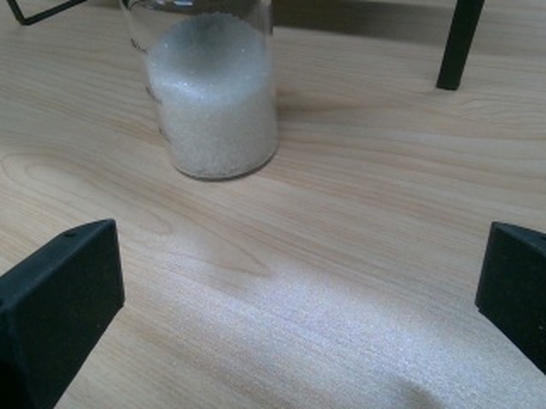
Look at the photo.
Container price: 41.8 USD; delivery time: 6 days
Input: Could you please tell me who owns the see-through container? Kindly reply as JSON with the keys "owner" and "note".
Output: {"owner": null, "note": "I can't tell who owns the container from the photo."}
Input: From this vantage point, how far off is the jar seen at (212,94)? I need it in cm.
Output: 19.1cm
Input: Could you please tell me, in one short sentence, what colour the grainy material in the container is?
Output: The grainy material is white.
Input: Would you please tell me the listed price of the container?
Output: 41.8 USD
Input: Which one is less deep in the scene, pixel (454,125) or pixel (231,46)?
Output: pixel (231,46)
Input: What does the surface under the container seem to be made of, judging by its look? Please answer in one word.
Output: Wood
